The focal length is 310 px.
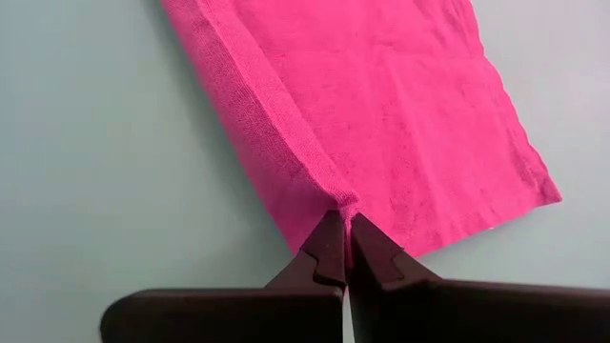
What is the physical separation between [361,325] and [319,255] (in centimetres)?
2.2

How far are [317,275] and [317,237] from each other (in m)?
0.019

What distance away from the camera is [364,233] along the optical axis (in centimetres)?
8.4

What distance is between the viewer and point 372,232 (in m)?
0.085

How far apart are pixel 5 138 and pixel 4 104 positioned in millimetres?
15

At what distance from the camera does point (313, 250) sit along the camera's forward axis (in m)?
0.074

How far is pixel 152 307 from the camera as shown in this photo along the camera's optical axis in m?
0.034

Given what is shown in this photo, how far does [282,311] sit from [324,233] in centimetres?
5.1

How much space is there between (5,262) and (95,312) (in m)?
0.039

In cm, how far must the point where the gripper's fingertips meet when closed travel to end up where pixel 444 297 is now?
7.0

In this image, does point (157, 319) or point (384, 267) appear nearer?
point (157, 319)

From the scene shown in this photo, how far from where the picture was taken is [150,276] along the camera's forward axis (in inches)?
5.37

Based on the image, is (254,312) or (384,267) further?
(384,267)

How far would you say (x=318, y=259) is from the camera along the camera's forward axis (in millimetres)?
69

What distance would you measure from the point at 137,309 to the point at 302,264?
0.038 meters

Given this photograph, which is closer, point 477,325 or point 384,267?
point 477,325

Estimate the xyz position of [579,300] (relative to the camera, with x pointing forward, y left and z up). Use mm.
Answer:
(34, -30, -14)

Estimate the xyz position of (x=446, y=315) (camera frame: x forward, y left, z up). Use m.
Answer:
(0.038, -0.017, -0.018)

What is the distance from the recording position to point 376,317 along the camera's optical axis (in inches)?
2.51

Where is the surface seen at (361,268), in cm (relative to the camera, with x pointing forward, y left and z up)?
(7.3, -1.3, -2.3)

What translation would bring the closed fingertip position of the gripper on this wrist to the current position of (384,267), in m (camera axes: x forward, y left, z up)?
(-0.043, -0.006, -0.002)

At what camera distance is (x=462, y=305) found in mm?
36

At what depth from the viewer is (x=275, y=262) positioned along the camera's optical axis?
0.515 feet
